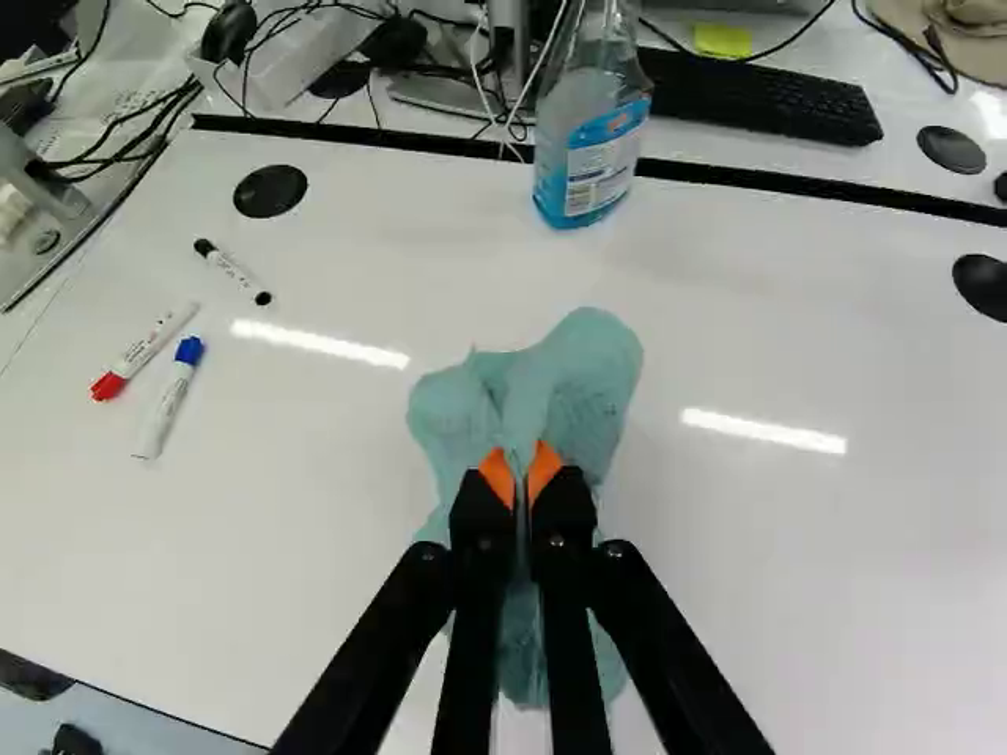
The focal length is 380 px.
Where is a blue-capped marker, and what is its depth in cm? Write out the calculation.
Location: (159, 423)
Opposite edges: (143, 458), (196, 337)
Size in pixels = sqrt((196 - 143)^2 + (458 - 337)^2) = 132 px
Real size ≈ 11.7 cm
Distance from the camera = focal length * real size / size in pixels = 380 * 11.7 / 132 = 33.7 cm
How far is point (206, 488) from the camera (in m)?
0.302
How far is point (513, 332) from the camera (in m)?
0.365
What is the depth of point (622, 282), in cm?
38.7
